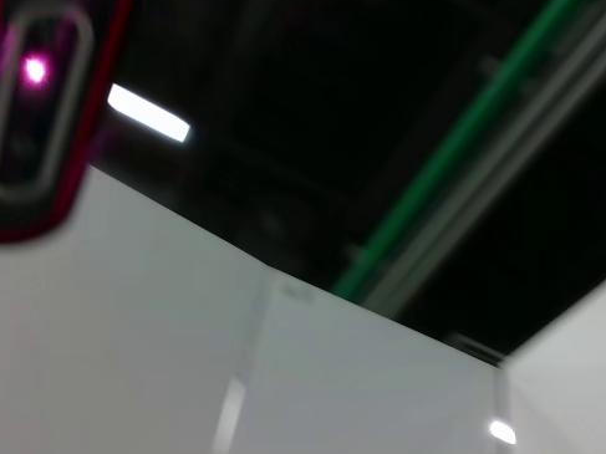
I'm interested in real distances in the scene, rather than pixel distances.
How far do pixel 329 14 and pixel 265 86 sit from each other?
1.102 feet

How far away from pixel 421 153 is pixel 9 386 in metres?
1.945

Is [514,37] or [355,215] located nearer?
[514,37]

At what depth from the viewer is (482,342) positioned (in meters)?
2.707

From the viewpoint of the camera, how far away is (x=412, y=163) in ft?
8.481

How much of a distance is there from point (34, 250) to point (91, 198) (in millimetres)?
108

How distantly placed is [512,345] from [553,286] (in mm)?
265

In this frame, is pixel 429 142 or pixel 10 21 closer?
pixel 10 21

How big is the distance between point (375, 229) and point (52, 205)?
97.54 inches

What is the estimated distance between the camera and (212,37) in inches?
98.73

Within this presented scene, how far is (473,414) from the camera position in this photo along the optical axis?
104.7 cm

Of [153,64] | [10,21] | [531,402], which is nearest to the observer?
[10,21]

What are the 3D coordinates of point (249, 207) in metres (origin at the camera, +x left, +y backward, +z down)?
(0.196, -2.766, -0.073)

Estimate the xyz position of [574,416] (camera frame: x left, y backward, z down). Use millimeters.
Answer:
(-338, -929, 236)

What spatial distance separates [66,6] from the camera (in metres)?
0.232

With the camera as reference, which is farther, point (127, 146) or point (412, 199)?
point (127, 146)

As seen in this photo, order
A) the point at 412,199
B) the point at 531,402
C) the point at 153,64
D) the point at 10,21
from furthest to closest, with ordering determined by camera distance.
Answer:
the point at 153,64 > the point at 412,199 > the point at 531,402 > the point at 10,21

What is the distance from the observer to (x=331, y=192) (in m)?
2.682

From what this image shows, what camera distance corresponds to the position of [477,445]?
101.7 centimetres

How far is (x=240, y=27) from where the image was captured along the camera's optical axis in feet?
8.102

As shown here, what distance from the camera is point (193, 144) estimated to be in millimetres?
2688

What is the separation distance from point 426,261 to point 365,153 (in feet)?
1.703

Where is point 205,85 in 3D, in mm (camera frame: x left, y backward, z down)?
(329, -2590, -483)
